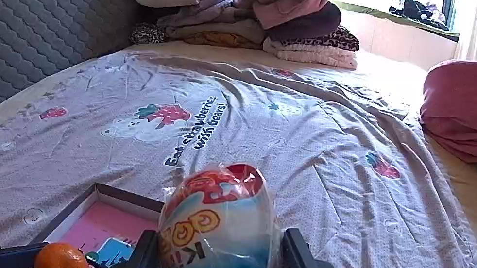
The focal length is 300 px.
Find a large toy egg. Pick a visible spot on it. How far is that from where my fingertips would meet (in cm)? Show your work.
Where the fingertips would meet: at (225, 242), depth ≈ 12.9 cm
Large toy egg: at (218, 226), depth ≈ 9.5 cm
Ahead = object depth − fingertip depth = 9.5 − 12.9 = -3.4 cm
Right of the fingertips ≈ -0.2 cm
Down from the fingertips ≈ -1.5 cm
Straight-line distance = √(ahead² + right² + down²) = √((-3.4)² + (-0.2)² + (-1.5)²) = 3.7 cm
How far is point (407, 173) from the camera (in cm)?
48.0
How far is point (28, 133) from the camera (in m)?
0.53
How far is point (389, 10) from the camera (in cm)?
224.8
